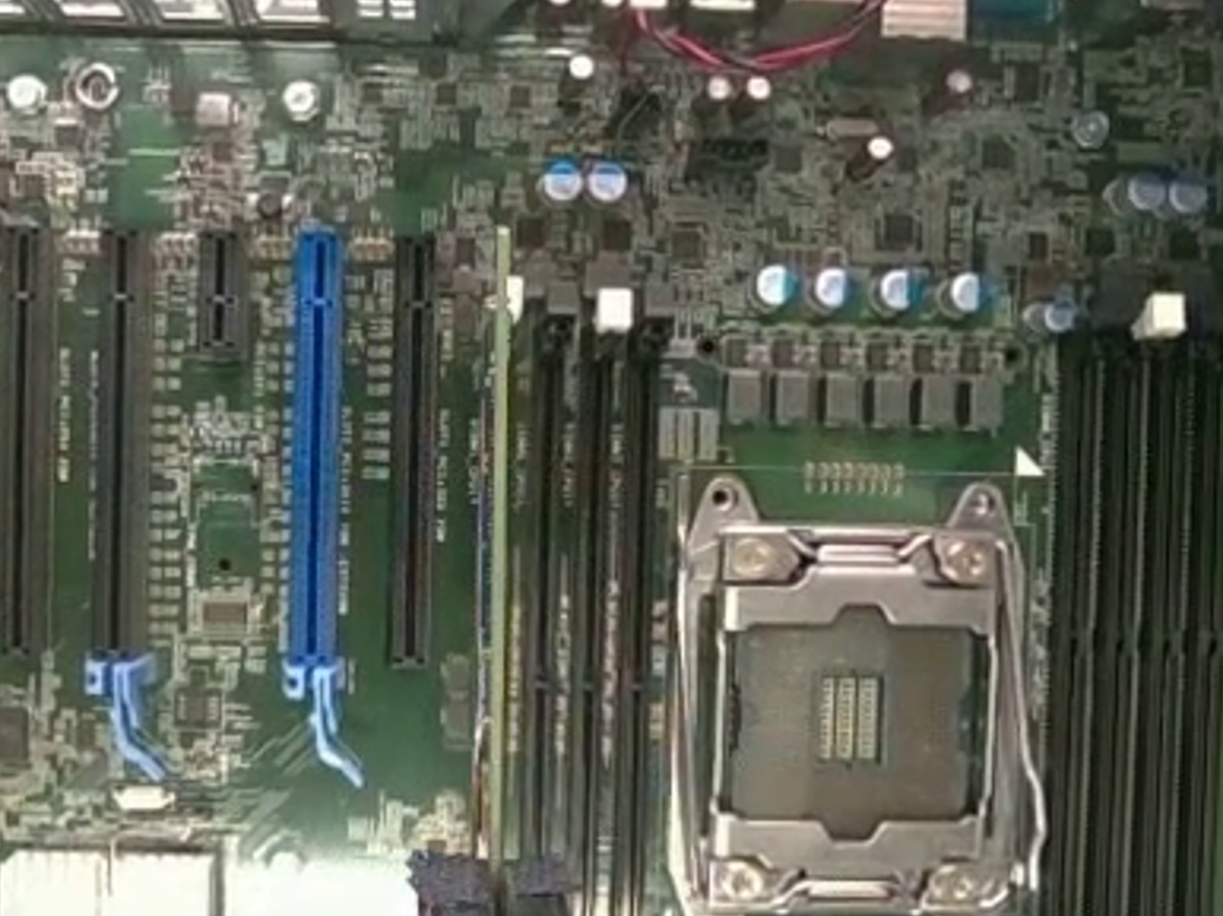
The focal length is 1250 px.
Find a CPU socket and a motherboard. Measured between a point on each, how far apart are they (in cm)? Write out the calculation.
CPU socket: at (857, 768), depth: about 26.8 cm
Motherboard: at (685, 483), depth: about 26.7 cm
Difference across the image: about 7.2 cm
Depth difference = 26.8 - 26.7 = 0.1 cm
Total distance = sqrt(difference across the image^2 + depth difference^2) = sqrt(7.2^2 + 0.1^2) = 7.2 cm
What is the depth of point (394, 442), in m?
0.266
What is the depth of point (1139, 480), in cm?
26.8
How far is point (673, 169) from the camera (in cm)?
26.7
